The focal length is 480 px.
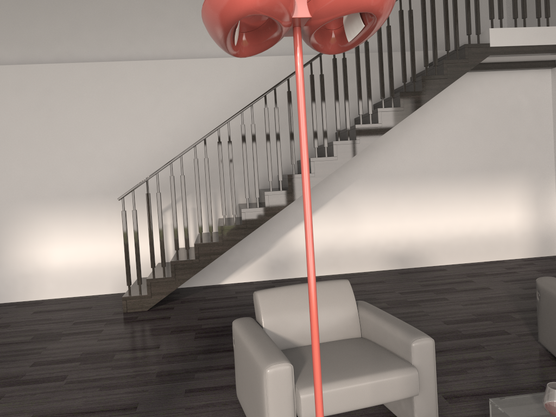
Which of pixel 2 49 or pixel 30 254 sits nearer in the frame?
pixel 30 254

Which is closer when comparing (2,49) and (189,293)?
(189,293)

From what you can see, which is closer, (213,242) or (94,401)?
(94,401)

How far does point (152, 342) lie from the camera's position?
429cm

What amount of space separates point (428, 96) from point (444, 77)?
0.30m

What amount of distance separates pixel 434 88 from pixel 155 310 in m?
4.10

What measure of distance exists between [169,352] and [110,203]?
280cm

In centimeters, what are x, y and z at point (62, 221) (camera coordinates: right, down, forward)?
(-277, 40, 618)

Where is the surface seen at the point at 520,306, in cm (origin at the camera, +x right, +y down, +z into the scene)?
(237, 114, 469)

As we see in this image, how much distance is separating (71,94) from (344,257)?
13.7 ft

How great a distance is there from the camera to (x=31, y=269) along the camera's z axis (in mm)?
6158

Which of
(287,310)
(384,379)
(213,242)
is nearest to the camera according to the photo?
(384,379)

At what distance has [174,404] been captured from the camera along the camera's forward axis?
3.10 meters

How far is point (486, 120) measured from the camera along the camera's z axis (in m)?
6.79

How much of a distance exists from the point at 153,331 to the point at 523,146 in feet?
18.3

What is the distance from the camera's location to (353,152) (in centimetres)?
558

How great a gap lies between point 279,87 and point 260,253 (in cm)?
225

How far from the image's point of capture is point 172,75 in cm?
628

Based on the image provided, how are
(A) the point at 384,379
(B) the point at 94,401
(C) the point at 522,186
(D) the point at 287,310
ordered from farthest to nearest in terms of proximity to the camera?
(C) the point at 522,186
(B) the point at 94,401
(D) the point at 287,310
(A) the point at 384,379

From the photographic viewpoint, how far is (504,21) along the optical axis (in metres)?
7.84

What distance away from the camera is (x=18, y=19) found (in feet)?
22.9

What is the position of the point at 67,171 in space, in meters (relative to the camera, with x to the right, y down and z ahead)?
(-2.71, -0.24, 6.17)

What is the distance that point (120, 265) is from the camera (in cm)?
628
